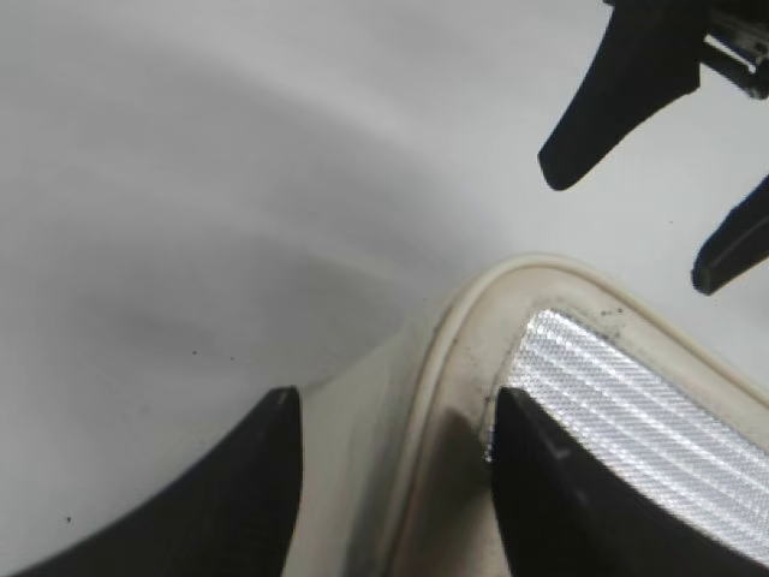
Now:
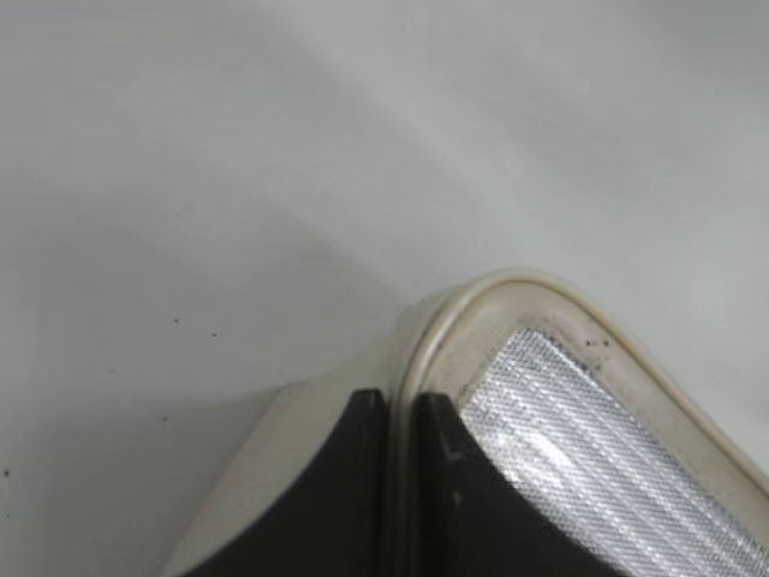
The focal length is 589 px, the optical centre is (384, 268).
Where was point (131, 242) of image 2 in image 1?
[133, 303]
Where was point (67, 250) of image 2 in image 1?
[78, 324]
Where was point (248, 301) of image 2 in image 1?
[249, 333]
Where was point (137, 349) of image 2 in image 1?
[158, 398]
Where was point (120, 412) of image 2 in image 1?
[155, 458]
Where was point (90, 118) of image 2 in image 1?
[74, 202]
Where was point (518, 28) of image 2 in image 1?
[450, 26]
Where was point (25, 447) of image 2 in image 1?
[77, 506]
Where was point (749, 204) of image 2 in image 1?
[711, 138]
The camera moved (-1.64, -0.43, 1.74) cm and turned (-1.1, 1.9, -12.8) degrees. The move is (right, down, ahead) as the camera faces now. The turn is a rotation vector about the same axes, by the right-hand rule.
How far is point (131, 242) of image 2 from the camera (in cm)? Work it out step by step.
In image 1: (133, 303)
Lens distortion: small
Without the rotation = (133, 303) rotated by (1.1, -1.9, 12.8) degrees = (109, 233)
Shift in x = 109 - 131 = -22 px
Pixels from centre = 109 - 384 = -275 px
Depth = (focal length * move right - pixels from centre * move ahead) / shift = (589 * (-1.64) - (-275) * 1.74) / (-22) = (-965.96 - (-478.5)) / (-22) = -487.46 / (-22) = 22.2 cm
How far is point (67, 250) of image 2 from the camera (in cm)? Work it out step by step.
In image 1: (78, 324)
Lens distortion: small
Without the rotation = (78, 324) rotated by (1.1, -1.9, 12.8) degrees = (49, 241)
Shift in x = 49 - 67 = -18 px
Pixels from centre = 49 - 384 = -335 px
Depth = (focal length * move right - pixels from centre * move ahead) / shift = (589 * (-1.64) - (-335) * 1.74) / (-18) = (-965.96 - (-582.9)) / (-18) = -383.06 / (-18) = 21.3 cm
